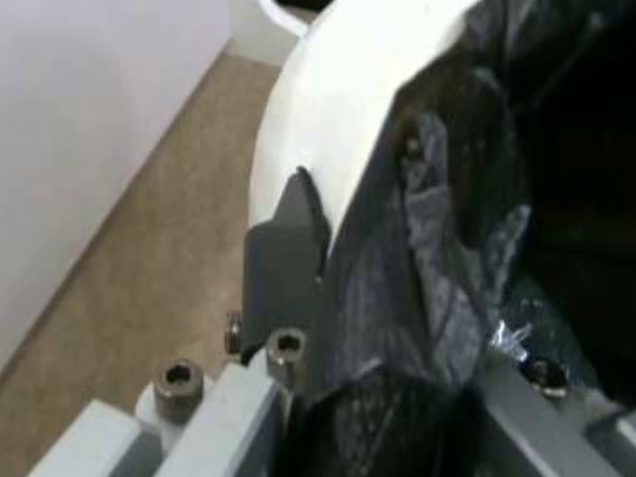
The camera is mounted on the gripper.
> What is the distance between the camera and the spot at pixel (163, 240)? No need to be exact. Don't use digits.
Fifty-eight centimetres.
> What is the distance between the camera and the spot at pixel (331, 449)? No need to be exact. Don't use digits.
Nine centimetres.
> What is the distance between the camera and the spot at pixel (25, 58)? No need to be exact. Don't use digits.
Forty-two centimetres.
